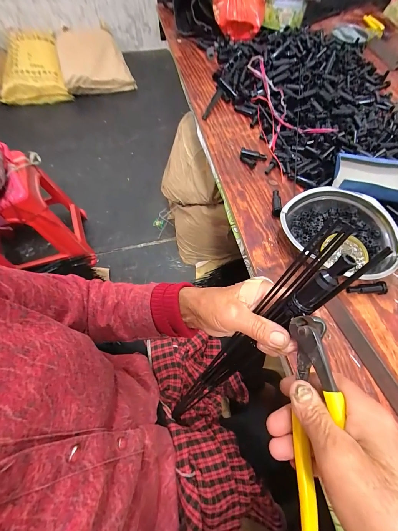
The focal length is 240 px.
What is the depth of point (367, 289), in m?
0.446
